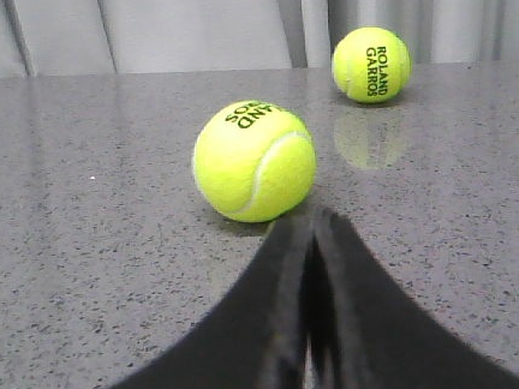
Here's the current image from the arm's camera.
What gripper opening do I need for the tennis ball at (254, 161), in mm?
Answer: roughly 66 millimeters
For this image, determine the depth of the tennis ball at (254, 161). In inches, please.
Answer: roughly 11.8 inches
